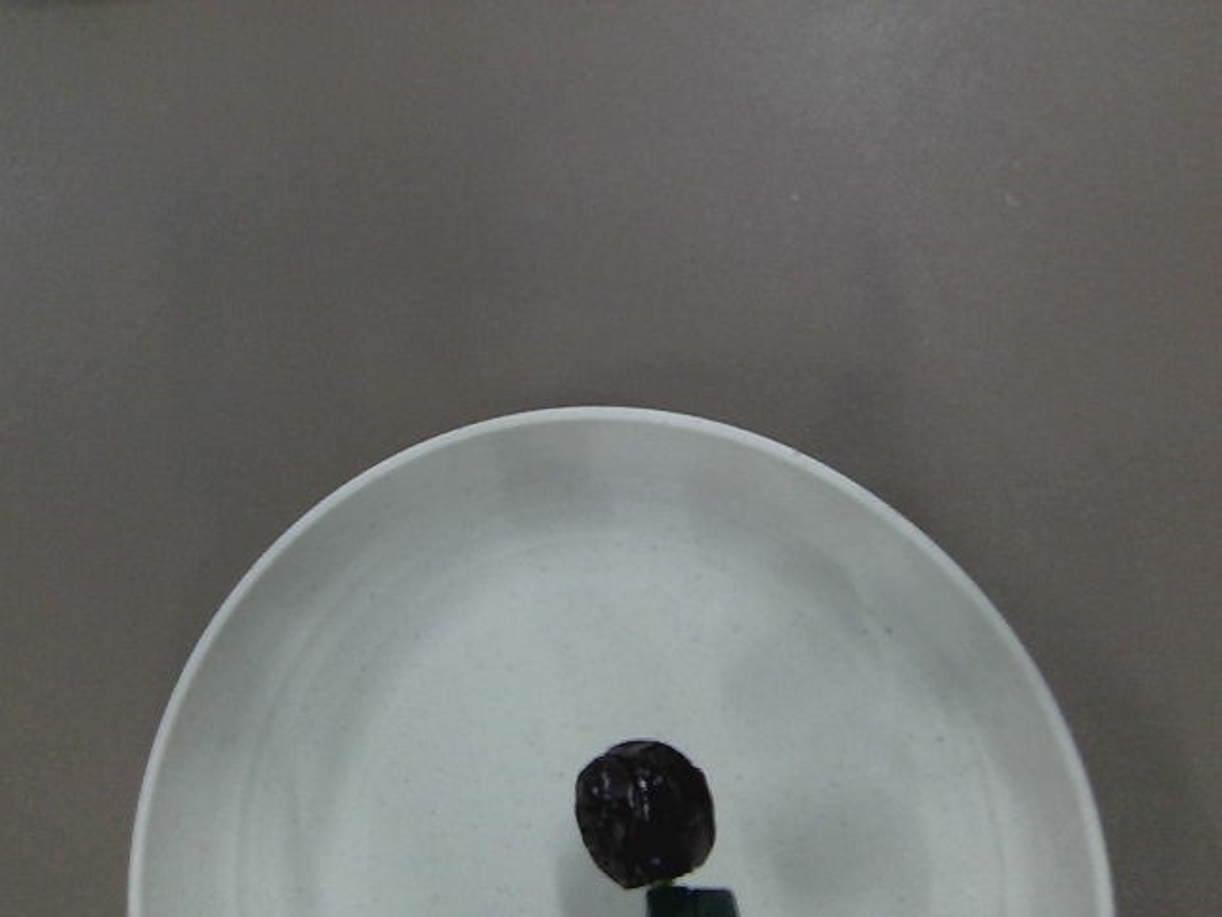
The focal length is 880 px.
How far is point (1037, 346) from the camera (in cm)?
21.1
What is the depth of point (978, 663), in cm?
18.0
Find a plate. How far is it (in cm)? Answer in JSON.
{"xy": [380, 631], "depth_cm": 20.8}
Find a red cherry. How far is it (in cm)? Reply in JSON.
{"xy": [646, 812], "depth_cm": 16.0}
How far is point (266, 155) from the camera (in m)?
0.244
